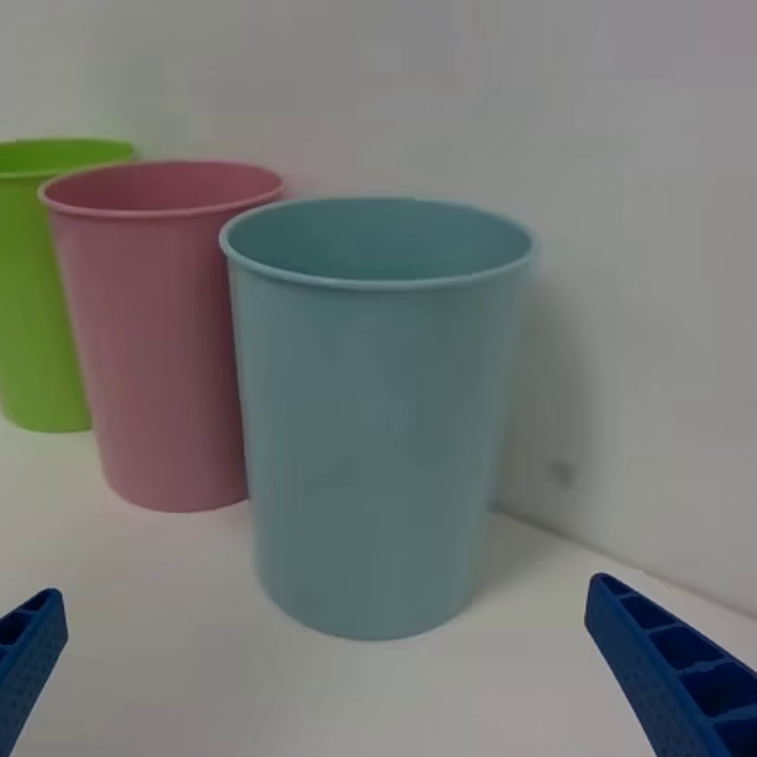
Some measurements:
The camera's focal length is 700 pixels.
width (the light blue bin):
5.6 inches.
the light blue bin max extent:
10.7 inches.
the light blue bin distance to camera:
13.5 inches.
